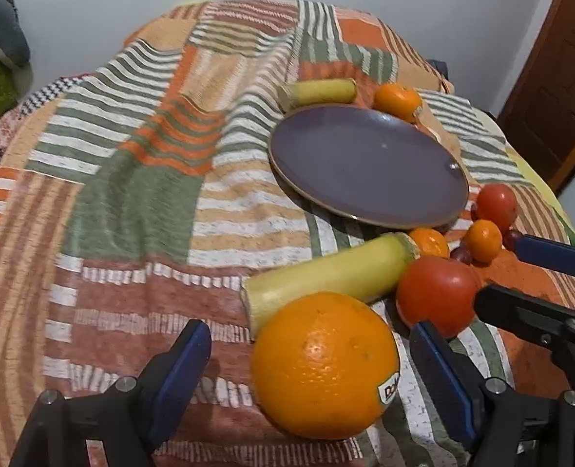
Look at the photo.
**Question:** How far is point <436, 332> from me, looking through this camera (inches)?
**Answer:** Estimated at 3.6 in.

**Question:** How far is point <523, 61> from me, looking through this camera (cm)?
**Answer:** Roughly 135.3 cm.

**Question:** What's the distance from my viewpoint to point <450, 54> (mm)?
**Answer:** Estimated at 1398 mm.

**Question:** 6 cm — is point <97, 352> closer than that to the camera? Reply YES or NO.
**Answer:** NO

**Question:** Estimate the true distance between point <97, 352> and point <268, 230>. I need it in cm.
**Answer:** roughly 14.0 cm

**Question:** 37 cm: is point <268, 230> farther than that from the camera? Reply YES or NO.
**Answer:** NO

